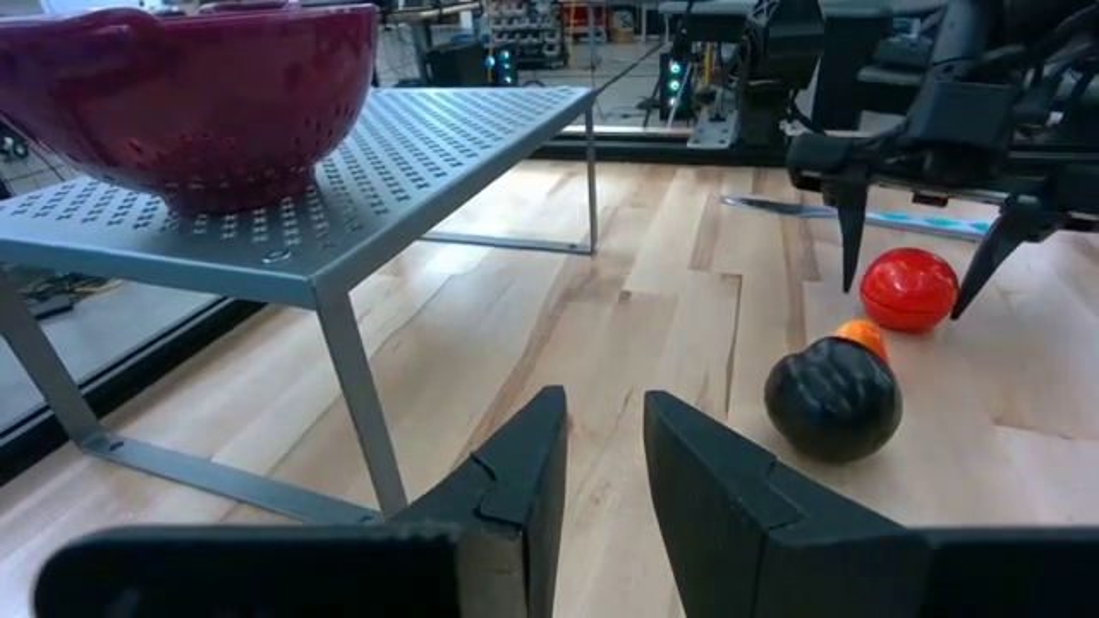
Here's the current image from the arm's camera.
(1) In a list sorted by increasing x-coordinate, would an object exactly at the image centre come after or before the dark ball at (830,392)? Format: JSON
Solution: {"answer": "before"}
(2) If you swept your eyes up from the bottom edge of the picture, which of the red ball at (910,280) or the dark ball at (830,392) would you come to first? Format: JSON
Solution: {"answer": "the dark ball"}
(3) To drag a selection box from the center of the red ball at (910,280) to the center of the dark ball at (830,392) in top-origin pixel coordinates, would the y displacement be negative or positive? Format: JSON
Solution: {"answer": "positive"}
